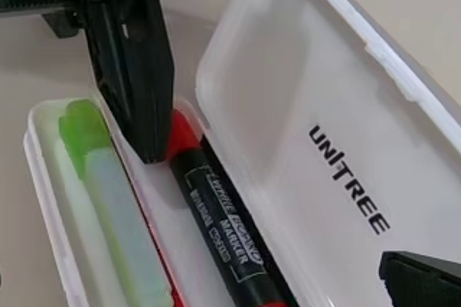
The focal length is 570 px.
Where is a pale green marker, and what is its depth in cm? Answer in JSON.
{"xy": [81, 126], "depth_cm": 27.2}
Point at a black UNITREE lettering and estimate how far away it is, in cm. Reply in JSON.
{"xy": [334, 157], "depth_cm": 21.5}
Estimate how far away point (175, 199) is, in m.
0.276
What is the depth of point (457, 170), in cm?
16.9
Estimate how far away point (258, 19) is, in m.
0.242
